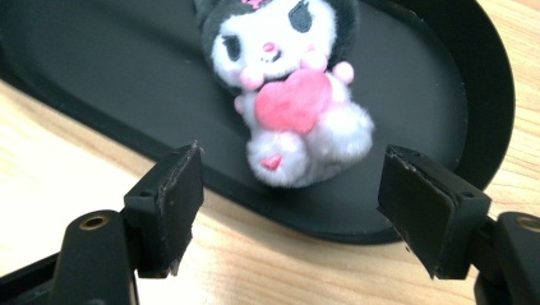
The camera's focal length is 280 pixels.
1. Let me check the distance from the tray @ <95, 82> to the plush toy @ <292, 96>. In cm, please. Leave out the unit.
12.3
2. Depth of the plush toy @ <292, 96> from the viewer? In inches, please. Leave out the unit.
4.3
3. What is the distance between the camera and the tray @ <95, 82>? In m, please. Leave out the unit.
0.160
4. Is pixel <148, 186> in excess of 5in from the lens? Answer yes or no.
no
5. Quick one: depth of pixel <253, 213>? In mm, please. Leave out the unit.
149
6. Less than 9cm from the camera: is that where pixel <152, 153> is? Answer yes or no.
no
